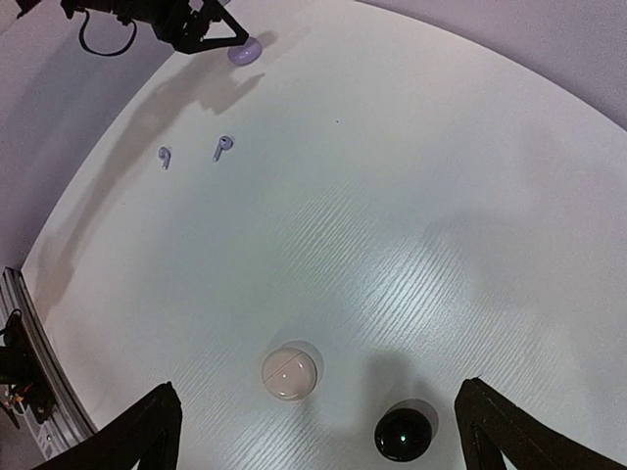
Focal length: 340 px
Query: Estimate how far from the lens the spot at pixel x=72, y=197 is. (Unit: centimeters)
Result: 45.0cm
Query: 40cm: is the spot at pixel x=513, y=236 farther than that from the camera? Yes or no?
Result: no
Query: Roughly how far is the spot at pixel x=580, y=85 from the spot at pixel x=513, y=236 in the actual scene? (Unit: centimeters)
Result: 22.4cm
